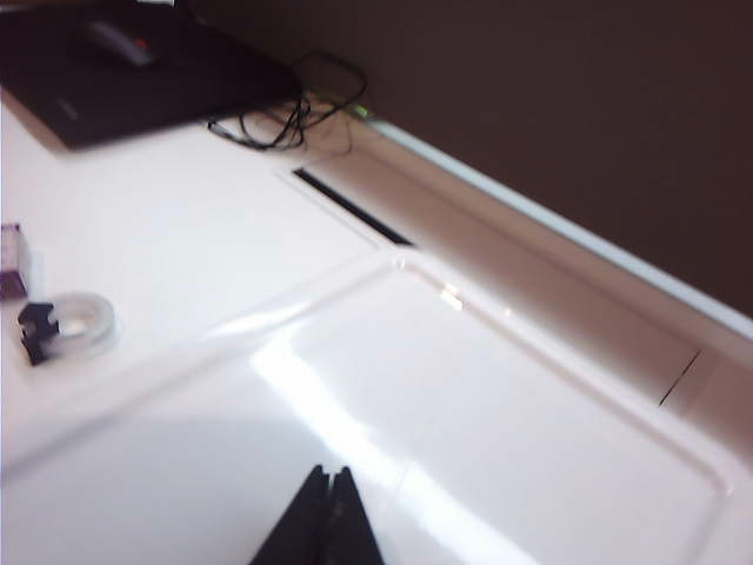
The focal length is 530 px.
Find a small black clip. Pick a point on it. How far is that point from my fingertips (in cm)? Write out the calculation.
Where the fingertips would meet: at (333, 489), depth ≈ 9.6 cm
Small black clip: at (40, 330), depth ≈ 31.6 cm
Forward = object depth - fingertip depth = 31.6 - 9.6 = 22.0 cm
Right of the fingertips ≈ -19.2 cm
Down from the fingertips ≈ -0.8 cm
Straight-line distance = √(forward² + right² + down²) = √(22.0² + (-19.2)² + (-0.8)²) = 29.2 cm
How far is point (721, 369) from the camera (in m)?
0.385
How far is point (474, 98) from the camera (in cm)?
48.7
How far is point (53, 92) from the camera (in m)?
0.528
